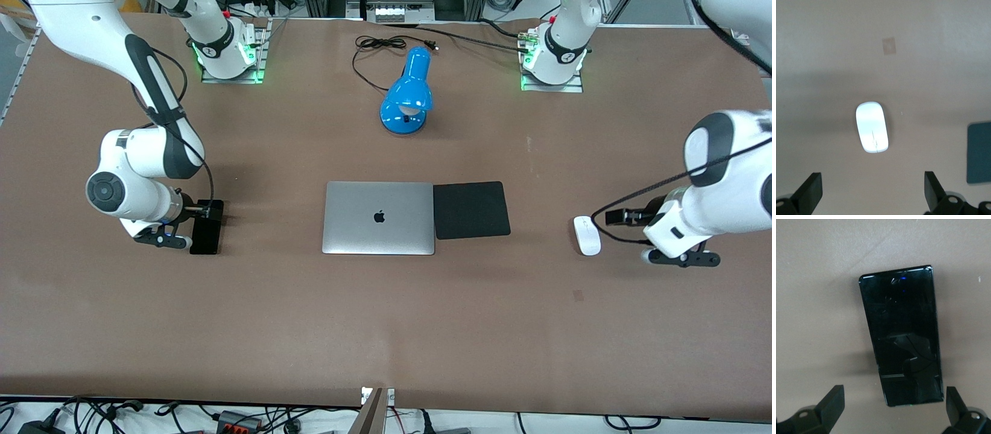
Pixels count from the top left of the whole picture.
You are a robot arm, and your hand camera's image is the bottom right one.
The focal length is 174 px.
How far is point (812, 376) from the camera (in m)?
0.208
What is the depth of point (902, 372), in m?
0.193
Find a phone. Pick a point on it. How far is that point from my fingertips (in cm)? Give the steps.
Where the fingertips would meet: pixel (896, 390), depth ≈ 16.4 cm
Phone: pixel (900, 333), depth ≈ 17.9 cm
Forward = object depth - fingertip depth = 17.9 - 16.4 = 1.5 cm
Right of the fingertips ≈ 0.3 cm
Down from the fingertips ≈ -5.3 cm
Total distance = √(forward² + right² + down²) = √(1.5² + 0.3² + (-5.3)²) = 5.5 cm
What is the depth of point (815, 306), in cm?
18.0
